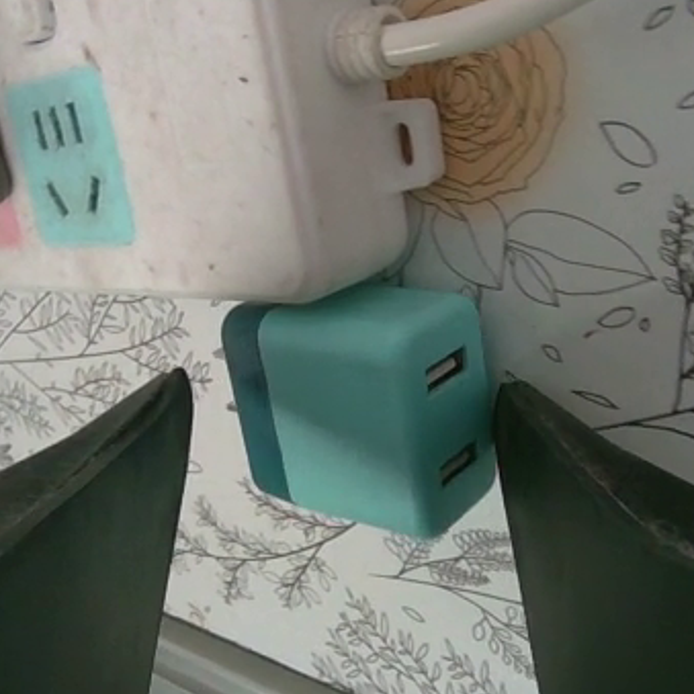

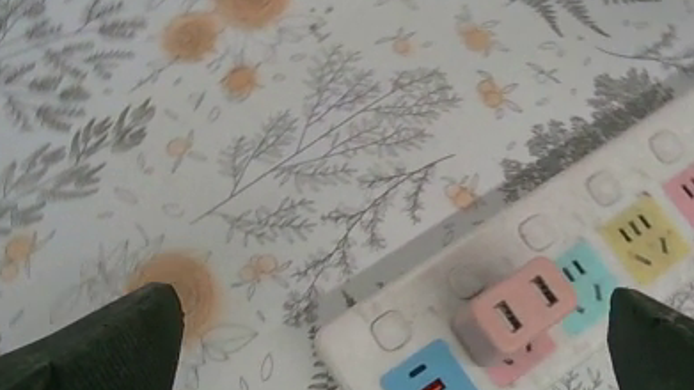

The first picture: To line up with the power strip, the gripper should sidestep left.
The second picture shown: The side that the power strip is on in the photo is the right.
